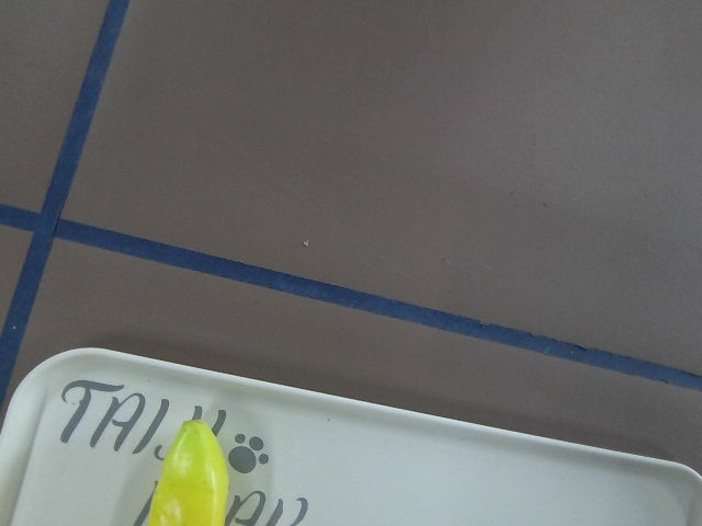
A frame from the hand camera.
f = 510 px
**Question:** The spot at pixel <615, 343>: less than 50 cm from camera?
**Answer:** Yes.

**Question:** The spot at pixel <45, 21>: less than 20 cm from camera?
**Answer:** No.

**Question:** The spot at pixel <319, 464>: less than 13 cm from camera?
**Answer:** No.

**Question:** The spot at pixel <251, 356>: less than 10 cm from camera?
**Answer:** No.

**Question:** The spot at pixel <455, 341>: less than 10 cm from camera?
**Answer:** No.

**Question:** The spot at pixel <65, 441>: less than 48 cm from camera?
**Answer:** Yes.

**Question:** Please tell me the depth of the spot at pixel <416, 93> as seen from the camera.
**Answer:** 29.7 cm.

